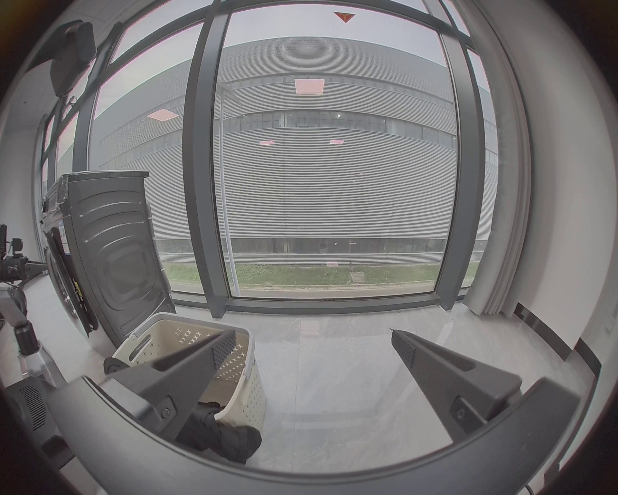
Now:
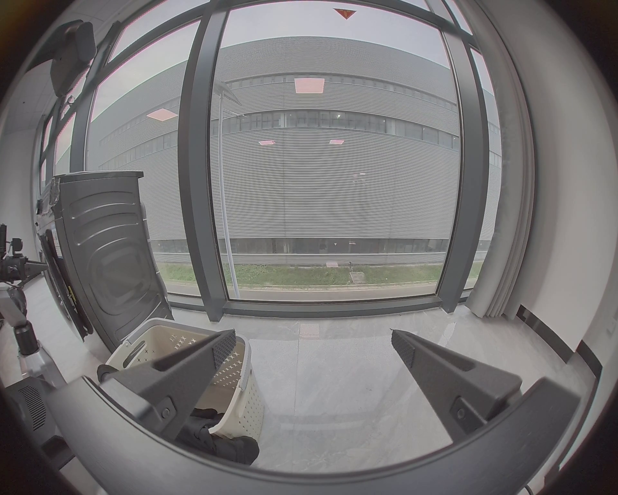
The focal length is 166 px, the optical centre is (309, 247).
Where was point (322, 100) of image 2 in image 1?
[322, 100]
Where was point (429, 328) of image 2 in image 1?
[427, 325]
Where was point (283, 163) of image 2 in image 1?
[284, 164]
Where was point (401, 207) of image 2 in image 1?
[400, 206]
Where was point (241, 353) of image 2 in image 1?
[245, 345]
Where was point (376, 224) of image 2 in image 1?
[376, 223]
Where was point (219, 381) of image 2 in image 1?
[222, 375]
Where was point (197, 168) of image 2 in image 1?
[200, 168]
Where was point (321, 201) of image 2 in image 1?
[322, 200]
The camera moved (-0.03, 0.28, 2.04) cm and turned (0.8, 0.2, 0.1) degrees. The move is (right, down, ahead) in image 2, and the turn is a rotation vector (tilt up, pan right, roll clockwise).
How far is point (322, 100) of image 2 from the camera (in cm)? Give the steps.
Match in image 1: (322, 100)
Lens distortion: too large to triangulate
Depth ≈ 63.7 cm
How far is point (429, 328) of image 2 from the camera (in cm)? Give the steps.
Match in image 1: (427, 325)
Lens distortion: too large to triangulate
Depth ≈ 77.5 cm
